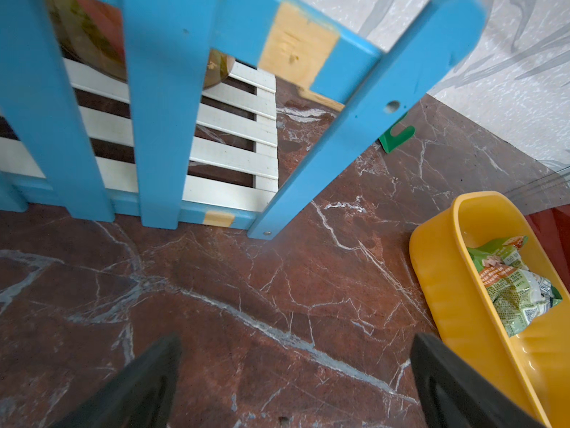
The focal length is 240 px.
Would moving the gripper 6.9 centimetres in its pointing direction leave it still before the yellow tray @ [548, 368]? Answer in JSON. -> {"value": true}
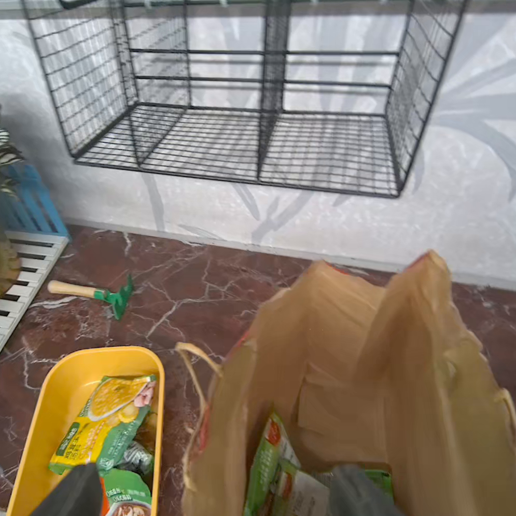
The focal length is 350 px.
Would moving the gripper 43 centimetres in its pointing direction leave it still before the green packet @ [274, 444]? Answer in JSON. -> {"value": false}
